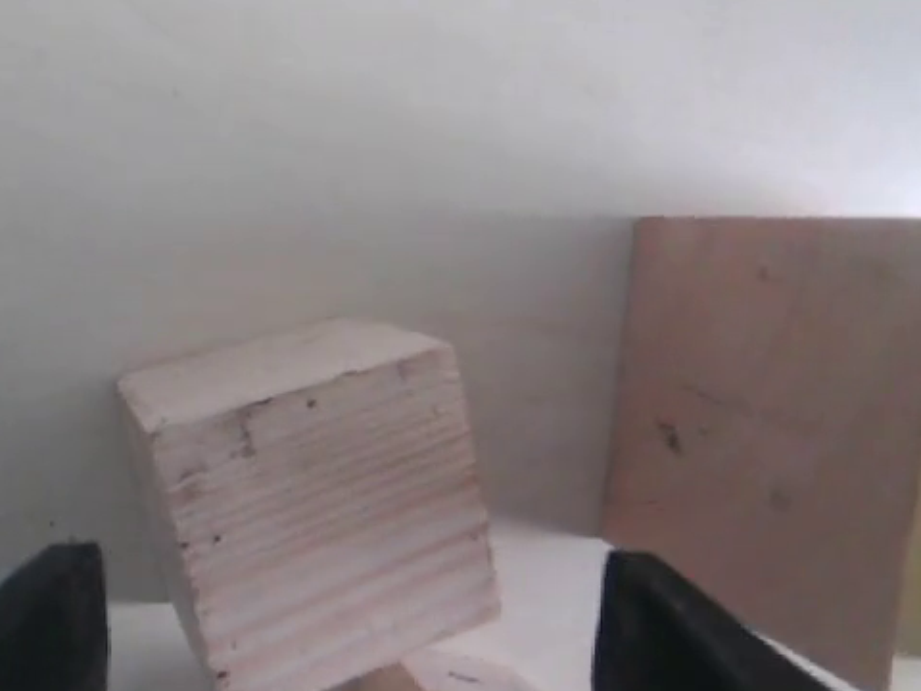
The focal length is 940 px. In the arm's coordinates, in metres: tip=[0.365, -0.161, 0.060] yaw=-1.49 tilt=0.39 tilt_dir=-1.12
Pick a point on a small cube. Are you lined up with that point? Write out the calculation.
Small cube: pixel (307, 461)
Where the gripper would land: (295, 530)
Gap right in the image ~ 0.003 m
Gap up in the image ~ 0.010 m
Image right, in the arm's axes = (cos(yaw), sin(yaw)) = (cos(-1.49), sin(-1.49)) = (0.081, -0.997)
Image up, in the arm's axes = (-sin(yaw), cos(yaw)) = (0.997, 0.081)
Move = gap right * image right + gap up * image up = 0.003 * (0.081, -0.997) + 0.010 * (0.997, 0.081) = (0.010, -0.002) m
Goal = tip + move = (0.365, -0.161) + (0.010, -0.002) = (0.375, -0.163) m
Distance to move = sqrt(0.010**2 + (-0.002)**2) = 0.010 m
Lined up (within 0.02 m)? 0.010 < 0.02, so yes
